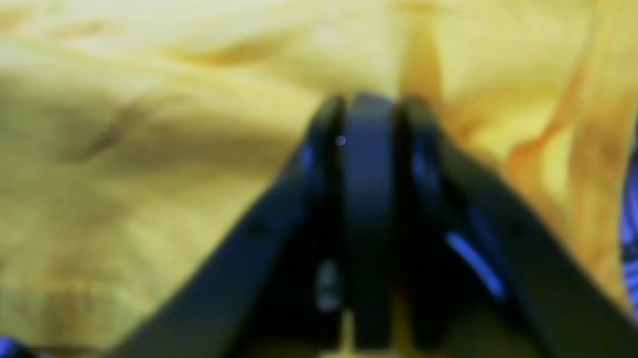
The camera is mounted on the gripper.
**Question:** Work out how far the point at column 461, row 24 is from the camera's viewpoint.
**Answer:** About 14.8 centimeters.

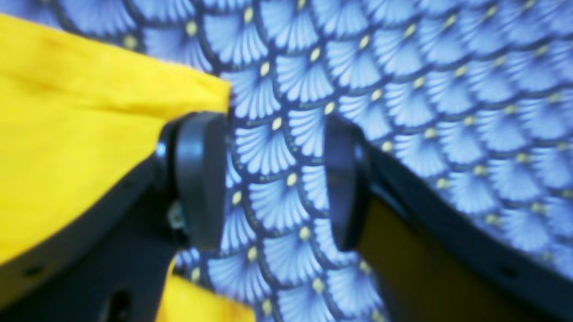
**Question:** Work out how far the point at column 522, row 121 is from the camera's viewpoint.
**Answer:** About 20.1 centimeters.

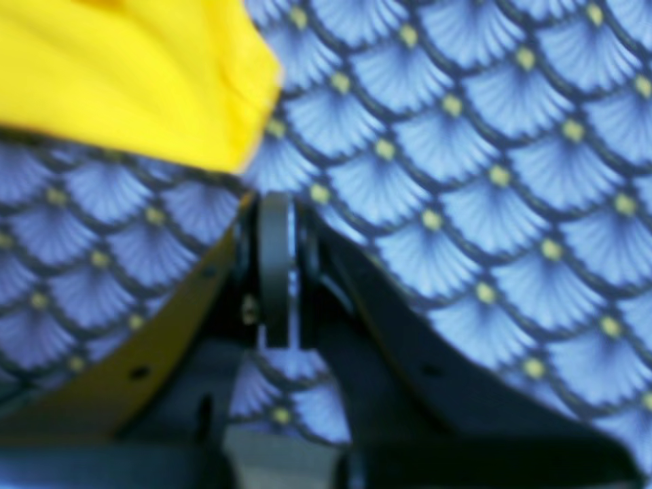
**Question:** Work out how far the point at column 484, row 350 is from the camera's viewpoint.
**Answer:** About 13.2 centimeters.

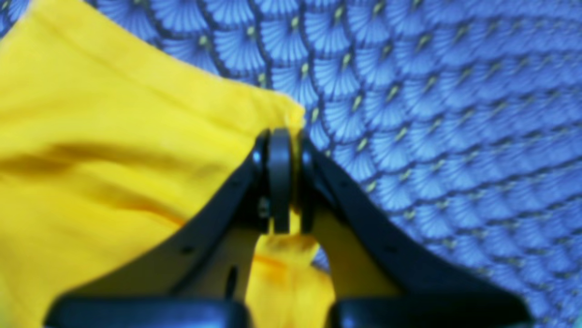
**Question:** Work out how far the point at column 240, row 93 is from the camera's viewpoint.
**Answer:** About 15.4 centimeters.

